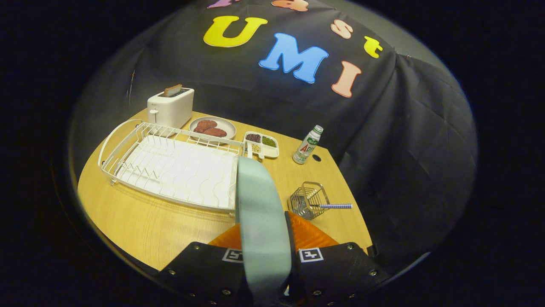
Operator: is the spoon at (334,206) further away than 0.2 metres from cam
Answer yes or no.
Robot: yes
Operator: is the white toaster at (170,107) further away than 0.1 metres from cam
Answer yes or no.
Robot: yes
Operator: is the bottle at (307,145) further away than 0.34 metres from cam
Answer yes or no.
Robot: yes
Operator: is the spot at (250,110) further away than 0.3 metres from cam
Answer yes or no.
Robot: yes
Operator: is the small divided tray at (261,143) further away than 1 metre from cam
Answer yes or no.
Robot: no
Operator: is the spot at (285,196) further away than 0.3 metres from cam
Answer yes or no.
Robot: yes
